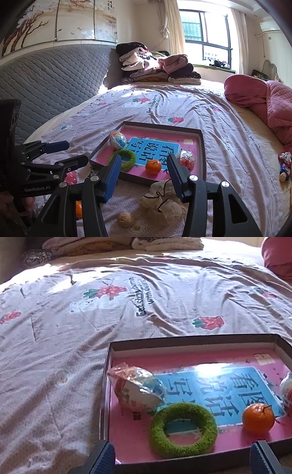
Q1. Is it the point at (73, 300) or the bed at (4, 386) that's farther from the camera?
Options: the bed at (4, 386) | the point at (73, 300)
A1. the point at (73, 300)

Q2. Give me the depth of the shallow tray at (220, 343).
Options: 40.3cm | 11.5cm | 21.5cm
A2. 40.3cm

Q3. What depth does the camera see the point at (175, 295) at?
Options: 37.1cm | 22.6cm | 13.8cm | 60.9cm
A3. 60.9cm

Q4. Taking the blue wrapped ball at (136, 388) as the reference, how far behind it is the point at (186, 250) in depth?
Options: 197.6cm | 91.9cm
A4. 91.9cm

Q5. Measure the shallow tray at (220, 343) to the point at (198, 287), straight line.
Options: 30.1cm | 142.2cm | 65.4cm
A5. 30.1cm

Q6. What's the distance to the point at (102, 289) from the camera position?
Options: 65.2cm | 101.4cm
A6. 65.2cm

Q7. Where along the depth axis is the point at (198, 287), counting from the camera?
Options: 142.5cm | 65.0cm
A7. 65.0cm

